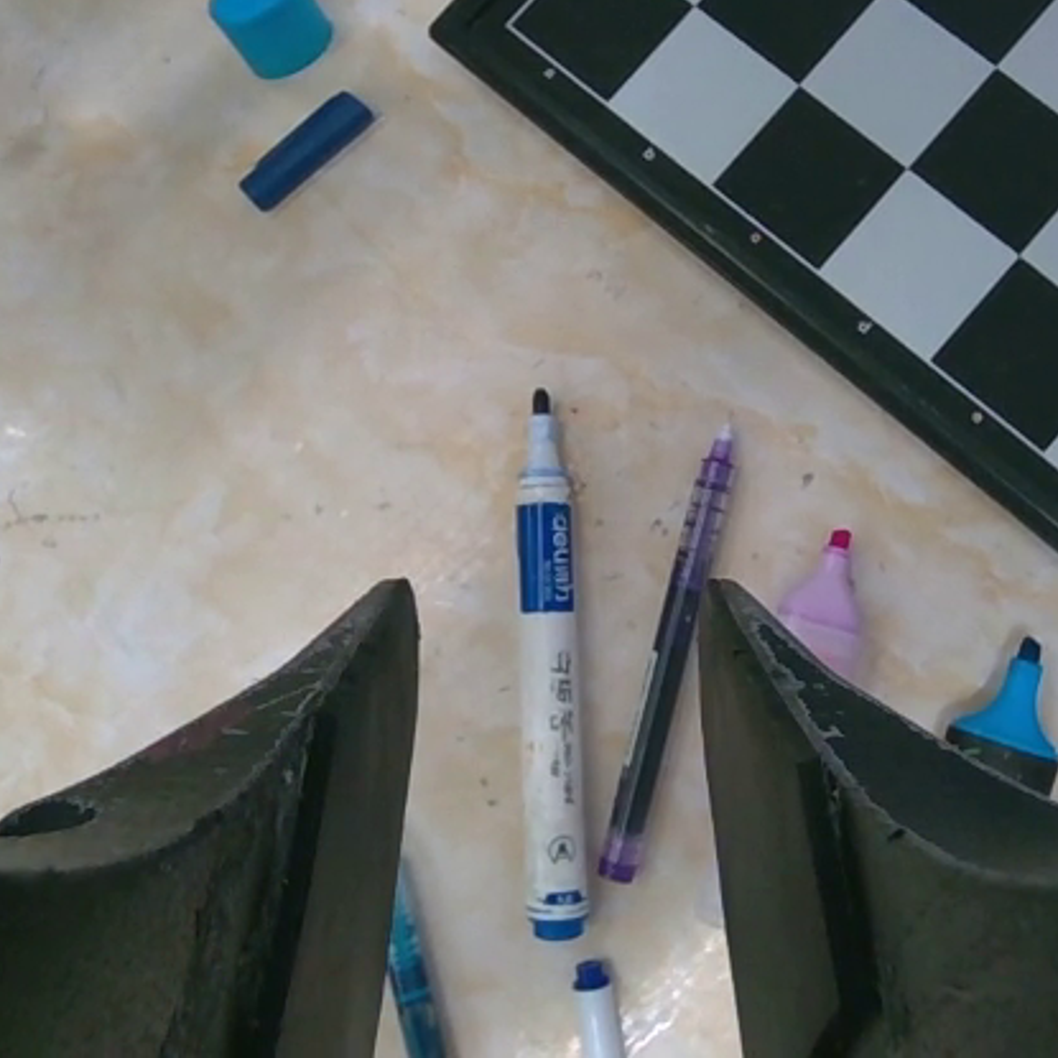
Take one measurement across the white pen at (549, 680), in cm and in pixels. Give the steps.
True size ≈ 13.8 cm
Edges: (539, 388), (559, 939)
Apparent size = √((559 − 539)² + (939 − 388)²) = 551 px
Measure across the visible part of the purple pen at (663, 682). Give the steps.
True size ≈ 11.8 cm
Edges: (616, 881), (724, 427)
Apparent size = √((724 − 616)² + (881 − 427)²) = 467 px
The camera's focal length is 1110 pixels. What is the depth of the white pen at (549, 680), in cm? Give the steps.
Depth = focal length × true size / apparent size = 1110 × 13.8 / 551 = 27.8 cm
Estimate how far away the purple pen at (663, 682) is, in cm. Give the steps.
Depth = focal length × true size / apparent size = 1110 × 11.8 / 467 = 28.0 cm
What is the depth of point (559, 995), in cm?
28.1
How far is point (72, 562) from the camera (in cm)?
30.7
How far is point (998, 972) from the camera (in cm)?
5.1
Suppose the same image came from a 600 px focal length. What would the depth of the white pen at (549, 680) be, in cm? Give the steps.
Depth = focal length × true size / apparent size = 600 × 13.8 / 551 = 15.0 cm
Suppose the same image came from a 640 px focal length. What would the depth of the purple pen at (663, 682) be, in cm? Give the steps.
Depth = focal length × true size / apparent size = 640 × 11.8 / 467 = 16.2 cm
